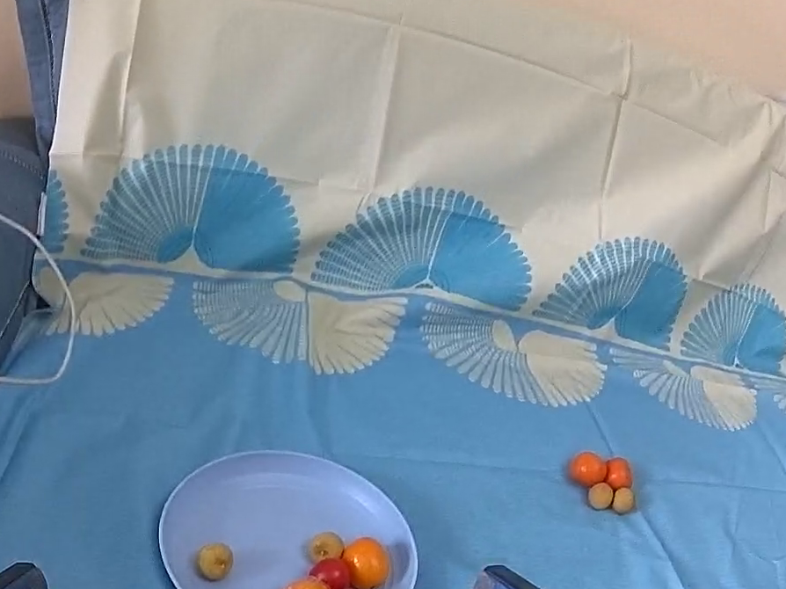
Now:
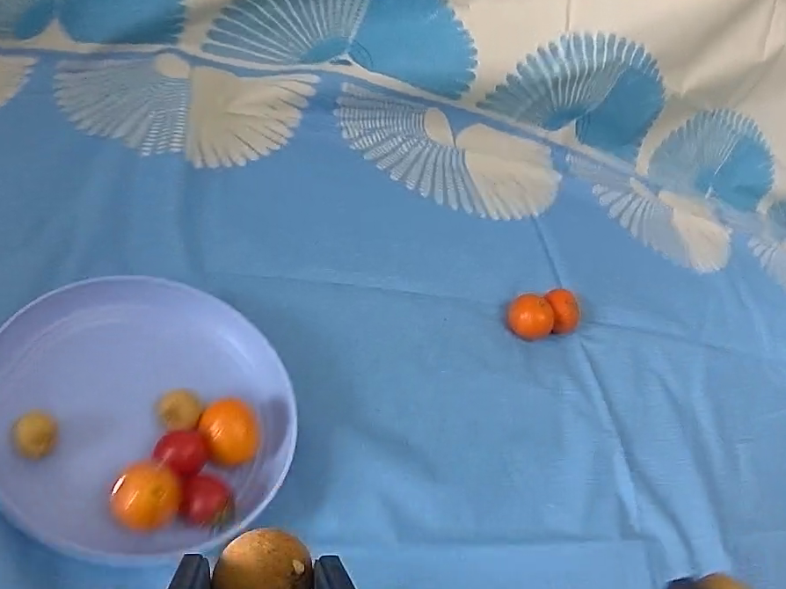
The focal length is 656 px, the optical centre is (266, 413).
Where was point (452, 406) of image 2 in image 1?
[533, 547]
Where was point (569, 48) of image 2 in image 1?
[603, 255]
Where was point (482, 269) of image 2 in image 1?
[548, 445]
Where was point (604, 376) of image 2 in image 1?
[653, 519]
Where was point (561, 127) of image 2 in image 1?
[603, 325]
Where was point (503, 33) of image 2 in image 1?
[550, 250]
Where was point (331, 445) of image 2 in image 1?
[442, 576]
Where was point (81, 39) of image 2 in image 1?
[213, 265]
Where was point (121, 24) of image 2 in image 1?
[246, 254]
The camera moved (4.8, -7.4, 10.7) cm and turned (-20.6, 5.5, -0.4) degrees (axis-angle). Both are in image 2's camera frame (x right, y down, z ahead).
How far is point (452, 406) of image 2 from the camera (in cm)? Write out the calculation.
Same point in image 1: (533, 547)
Lens distortion: too large to triangulate
Depth by eye ≈ 44.5 cm
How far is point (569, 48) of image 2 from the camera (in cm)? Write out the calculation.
Same point in image 1: (603, 255)
Lens distortion: too large to triangulate
Depth by eye ≈ 54.3 cm
